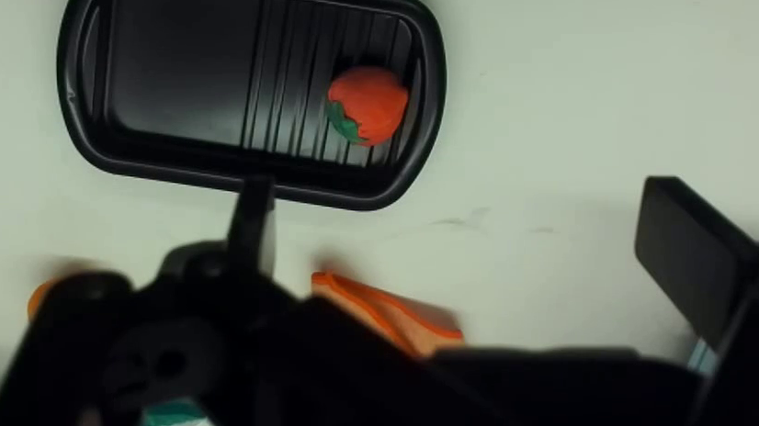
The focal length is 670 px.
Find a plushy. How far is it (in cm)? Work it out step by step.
Position in the image: (368, 102)
Opposite edges: (326, 96), (404, 114)
Size in the image = sqrt((404 - 326)**2 + (114 - 96)**2) = 80 px
Physical size ~ 5.1 cm
Distance = focal length * physical size / size in the image = 670 * 5.1 / 80 = 42.7 cm
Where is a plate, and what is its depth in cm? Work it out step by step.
Position in the image: (179, 59)
Opposite edges: (57, 50), (442, 114)
Size in the image = sqrt((442 - 57)**2 + (114 - 50)**2) = 390 px
Physical size ~ 25.8 cm
Distance = focal length * physical size / size in the image = 670 * 25.8 / 390 = 44.3 cm
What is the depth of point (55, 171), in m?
0.50
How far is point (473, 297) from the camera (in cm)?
52.3
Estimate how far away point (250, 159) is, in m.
0.49
